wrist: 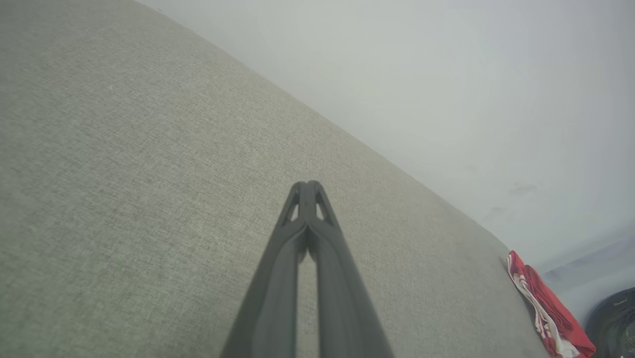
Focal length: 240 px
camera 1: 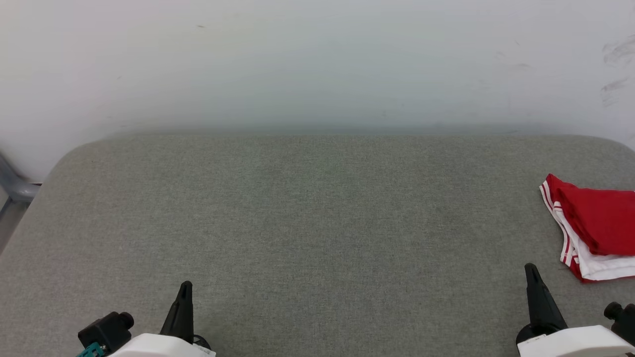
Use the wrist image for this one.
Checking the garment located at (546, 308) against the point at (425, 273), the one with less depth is the point at (425, 273).
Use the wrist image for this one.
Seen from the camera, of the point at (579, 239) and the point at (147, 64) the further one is the point at (579, 239).
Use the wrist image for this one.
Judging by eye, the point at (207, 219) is 7.6 in from the camera.
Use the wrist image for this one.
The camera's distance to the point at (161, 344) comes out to 5.4 in.
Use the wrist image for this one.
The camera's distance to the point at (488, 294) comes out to 14.7 in.
